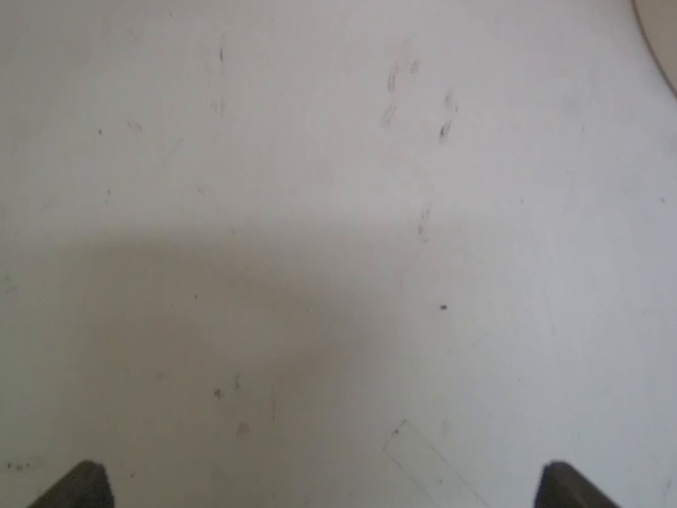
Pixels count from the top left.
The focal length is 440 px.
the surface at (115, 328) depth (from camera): 5.7 in
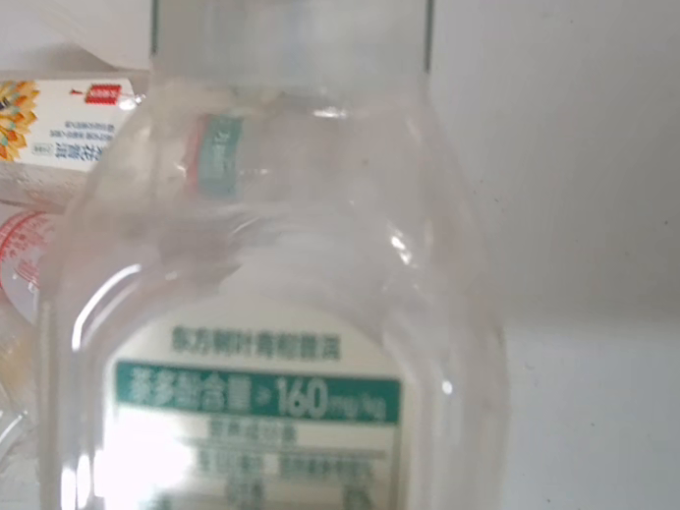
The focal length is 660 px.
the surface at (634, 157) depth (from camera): 10.8 in
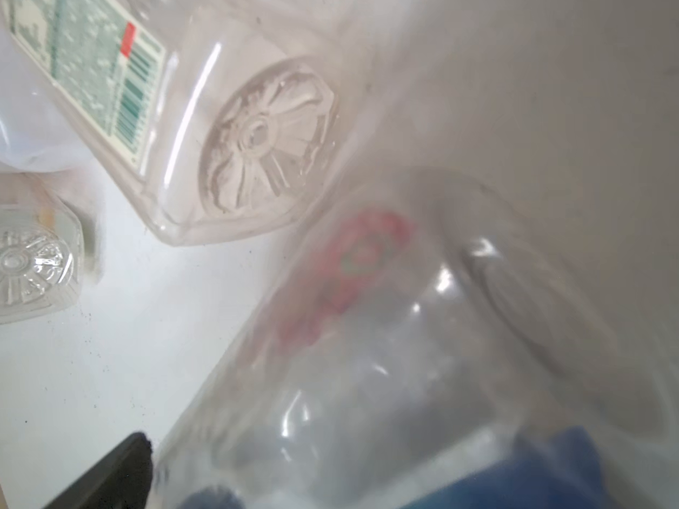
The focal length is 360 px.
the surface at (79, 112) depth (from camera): 3.5 in
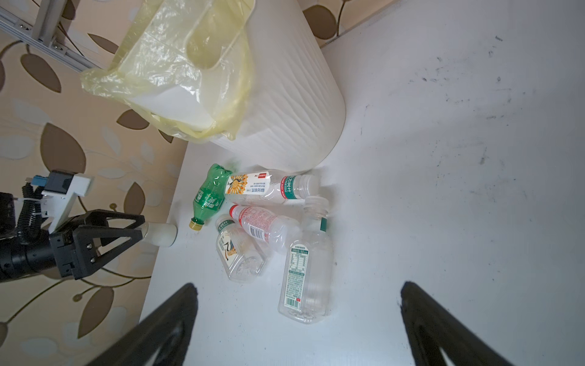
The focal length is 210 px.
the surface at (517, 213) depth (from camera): 8.8 in
